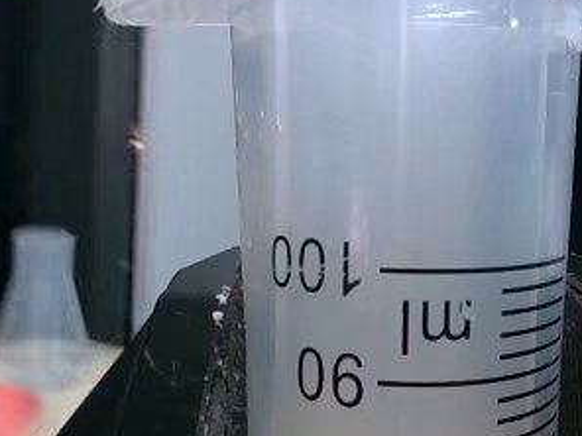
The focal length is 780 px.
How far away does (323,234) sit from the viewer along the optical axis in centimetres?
7.2

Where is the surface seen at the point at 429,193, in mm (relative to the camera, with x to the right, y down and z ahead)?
(13, -2, 71)

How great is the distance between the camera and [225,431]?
0.072m

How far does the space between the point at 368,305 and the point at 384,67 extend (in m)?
0.022

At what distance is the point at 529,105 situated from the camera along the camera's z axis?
7.3cm

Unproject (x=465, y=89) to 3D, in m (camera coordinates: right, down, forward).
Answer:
(0.016, -0.012, 0.071)

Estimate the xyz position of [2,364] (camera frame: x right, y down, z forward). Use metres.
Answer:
(-0.259, 0.132, 0.708)

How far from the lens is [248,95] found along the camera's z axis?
79 mm

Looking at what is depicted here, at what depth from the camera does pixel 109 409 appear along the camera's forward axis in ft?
0.228

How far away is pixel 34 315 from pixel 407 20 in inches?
27.81

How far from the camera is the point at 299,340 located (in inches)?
2.94

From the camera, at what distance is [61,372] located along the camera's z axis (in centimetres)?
72.2

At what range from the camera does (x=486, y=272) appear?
72mm

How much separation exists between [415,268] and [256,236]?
17mm

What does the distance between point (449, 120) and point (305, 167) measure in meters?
0.014

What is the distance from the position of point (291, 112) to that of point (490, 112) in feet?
0.061

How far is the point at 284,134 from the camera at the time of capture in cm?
7.4

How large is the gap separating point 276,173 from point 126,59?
1.088 metres
